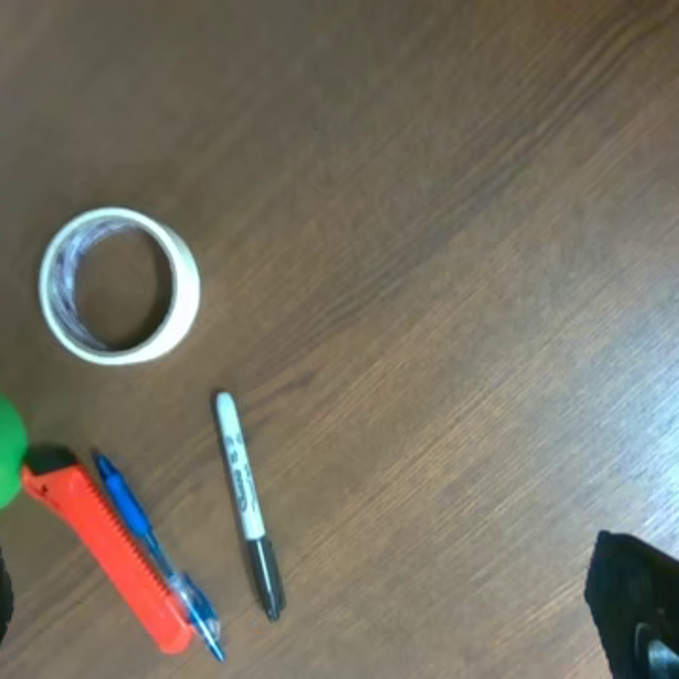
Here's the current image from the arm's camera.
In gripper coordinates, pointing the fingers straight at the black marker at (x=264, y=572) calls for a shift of 2.4 centimetres left and 20.2 centimetres down.
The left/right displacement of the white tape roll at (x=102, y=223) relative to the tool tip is 12.2 centimetres left.
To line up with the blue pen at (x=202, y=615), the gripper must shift left.
